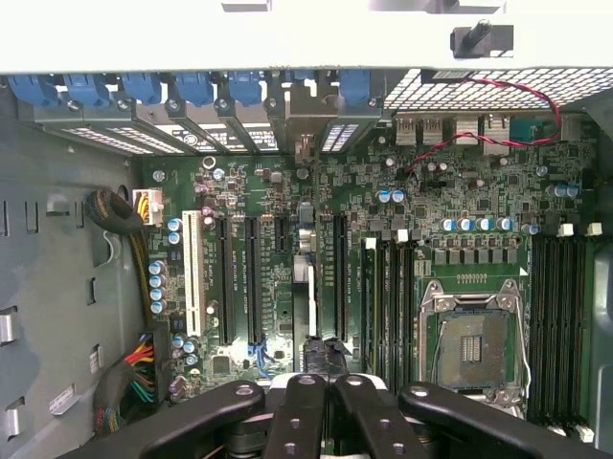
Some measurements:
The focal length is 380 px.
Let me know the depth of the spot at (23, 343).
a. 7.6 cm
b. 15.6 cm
b.
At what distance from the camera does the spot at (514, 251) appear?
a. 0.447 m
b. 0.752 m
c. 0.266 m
c.
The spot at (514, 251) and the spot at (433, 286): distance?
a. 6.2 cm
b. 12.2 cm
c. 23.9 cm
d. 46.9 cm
a.
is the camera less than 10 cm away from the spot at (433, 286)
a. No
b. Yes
a.
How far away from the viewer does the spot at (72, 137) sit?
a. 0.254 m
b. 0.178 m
b.
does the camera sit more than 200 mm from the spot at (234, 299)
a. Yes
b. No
a.
